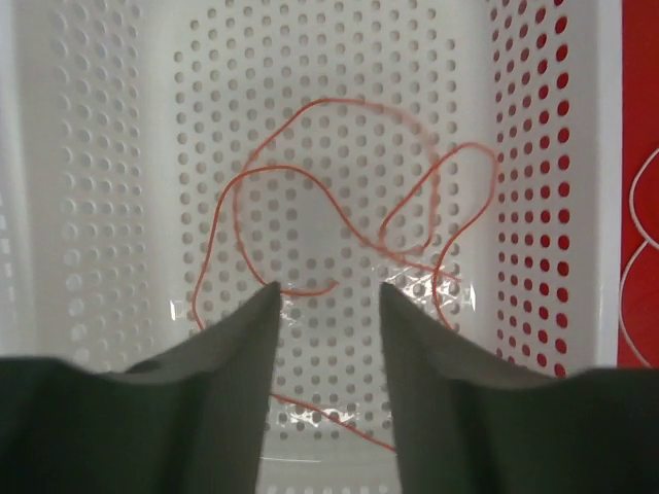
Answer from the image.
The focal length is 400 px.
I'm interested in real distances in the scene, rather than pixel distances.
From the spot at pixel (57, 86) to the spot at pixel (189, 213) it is 3.6 in.
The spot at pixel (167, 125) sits 9.3 in from the camera.
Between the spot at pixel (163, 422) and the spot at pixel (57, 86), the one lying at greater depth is the spot at pixel (57, 86).
